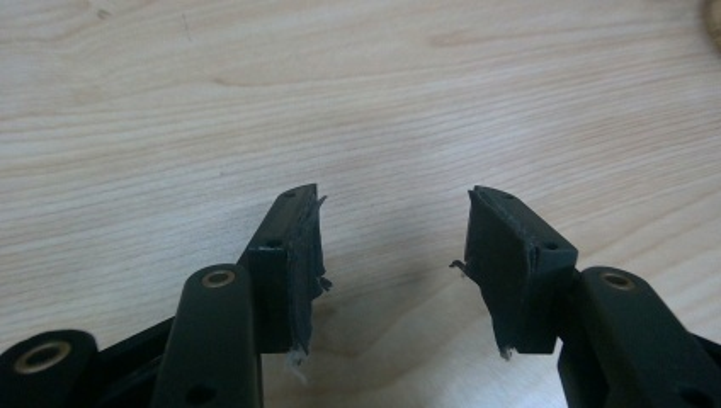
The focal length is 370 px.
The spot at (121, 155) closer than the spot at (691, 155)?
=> Yes.
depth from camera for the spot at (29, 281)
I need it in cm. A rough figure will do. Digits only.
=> 11
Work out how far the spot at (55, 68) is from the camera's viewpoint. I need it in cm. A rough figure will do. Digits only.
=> 14
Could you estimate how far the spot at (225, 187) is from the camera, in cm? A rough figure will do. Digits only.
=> 13
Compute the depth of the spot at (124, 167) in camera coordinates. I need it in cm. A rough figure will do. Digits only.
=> 12
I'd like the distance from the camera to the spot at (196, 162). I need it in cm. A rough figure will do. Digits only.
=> 13
